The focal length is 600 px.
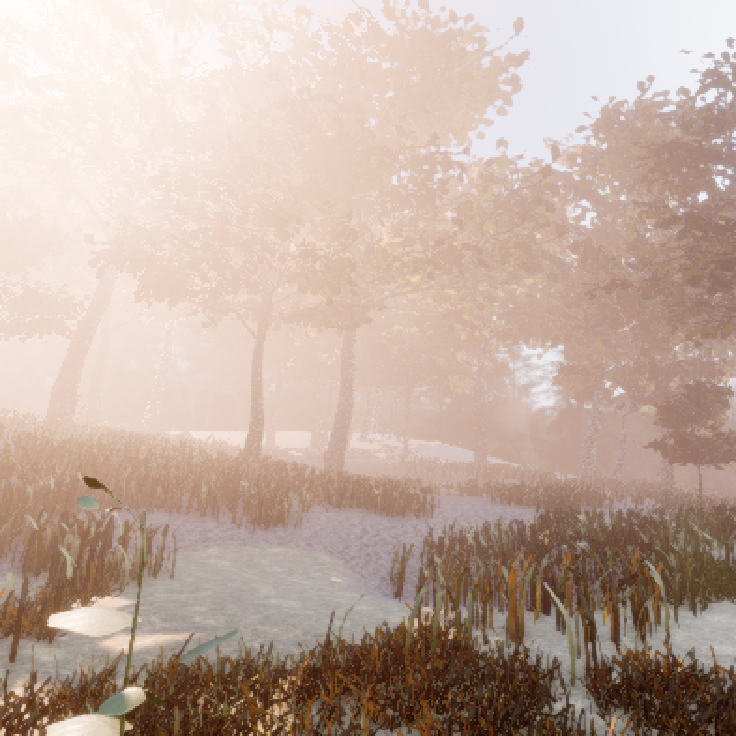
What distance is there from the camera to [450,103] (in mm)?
42649

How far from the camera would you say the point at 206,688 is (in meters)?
6.01

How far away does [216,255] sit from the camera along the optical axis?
99.4ft

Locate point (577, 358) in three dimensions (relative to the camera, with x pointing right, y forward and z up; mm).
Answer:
(20602, 57355, 1162)

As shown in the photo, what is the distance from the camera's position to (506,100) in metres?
46.5

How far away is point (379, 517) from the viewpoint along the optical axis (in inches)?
989

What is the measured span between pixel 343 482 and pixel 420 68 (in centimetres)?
2875

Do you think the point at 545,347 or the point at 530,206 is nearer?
the point at 530,206

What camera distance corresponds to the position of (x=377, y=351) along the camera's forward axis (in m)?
64.6

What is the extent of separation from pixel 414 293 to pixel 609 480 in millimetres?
23870

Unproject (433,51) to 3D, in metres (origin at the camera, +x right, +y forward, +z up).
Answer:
(4.72, 40.19, 22.59)

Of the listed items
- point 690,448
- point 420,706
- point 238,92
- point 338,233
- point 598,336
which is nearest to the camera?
point 420,706

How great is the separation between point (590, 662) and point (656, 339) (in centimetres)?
4959

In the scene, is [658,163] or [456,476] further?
[456,476]

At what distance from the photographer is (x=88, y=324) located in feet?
132

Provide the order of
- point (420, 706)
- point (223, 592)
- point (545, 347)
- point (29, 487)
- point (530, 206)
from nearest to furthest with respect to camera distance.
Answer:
1. point (420, 706)
2. point (223, 592)
3. point (29, 487)
4. point (530, 206)
5. point (545, 347)

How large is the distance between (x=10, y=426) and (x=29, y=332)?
604 cm

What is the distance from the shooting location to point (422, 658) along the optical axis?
710 cm

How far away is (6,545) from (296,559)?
6801 mm

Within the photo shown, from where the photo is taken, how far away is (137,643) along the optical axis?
27.2 ft

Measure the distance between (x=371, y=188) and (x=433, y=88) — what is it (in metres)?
13.1

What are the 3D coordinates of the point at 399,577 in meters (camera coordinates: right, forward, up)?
(0.71, 12.73, -4.19)

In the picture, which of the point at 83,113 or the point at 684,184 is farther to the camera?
the point at 684,184
